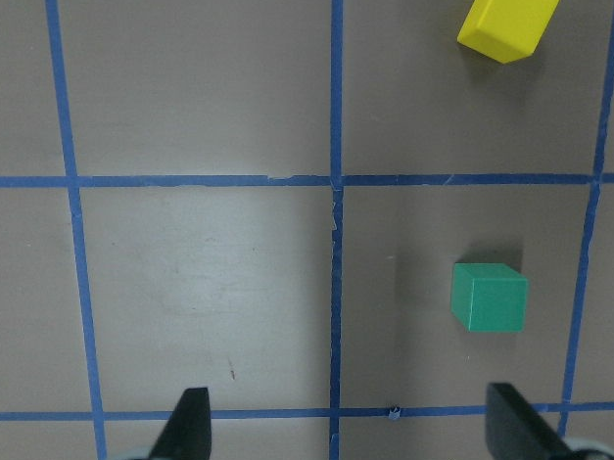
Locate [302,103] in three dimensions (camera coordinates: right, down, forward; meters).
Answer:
(-0.004, -0.112, 0.403)

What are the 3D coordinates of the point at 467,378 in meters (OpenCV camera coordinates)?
(0.164, 0.151, 0.461)

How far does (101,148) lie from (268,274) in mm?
190

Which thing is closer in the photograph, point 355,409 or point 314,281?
point 314,281

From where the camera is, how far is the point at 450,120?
0.41 metres

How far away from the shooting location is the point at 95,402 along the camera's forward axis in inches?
18.10

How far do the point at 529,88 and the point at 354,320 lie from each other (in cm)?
26.6

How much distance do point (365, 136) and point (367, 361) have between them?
22.2 centimetres

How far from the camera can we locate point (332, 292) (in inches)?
17.32

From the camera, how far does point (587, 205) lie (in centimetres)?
42.6

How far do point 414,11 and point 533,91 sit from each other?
0.13m

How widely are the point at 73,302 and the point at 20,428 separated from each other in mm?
153

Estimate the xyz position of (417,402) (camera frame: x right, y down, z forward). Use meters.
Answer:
(0.114, 0.178, 0.466)

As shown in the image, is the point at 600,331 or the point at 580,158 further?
the point at 600,331

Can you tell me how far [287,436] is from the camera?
0.47 meters

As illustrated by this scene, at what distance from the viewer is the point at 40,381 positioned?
454 millimetres

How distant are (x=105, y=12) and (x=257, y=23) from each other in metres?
0.13

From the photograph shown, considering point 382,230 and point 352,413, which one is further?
point 352,413

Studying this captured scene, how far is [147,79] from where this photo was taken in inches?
15.61

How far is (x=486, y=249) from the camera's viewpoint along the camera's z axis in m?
0.43

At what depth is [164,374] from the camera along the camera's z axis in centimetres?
45.5
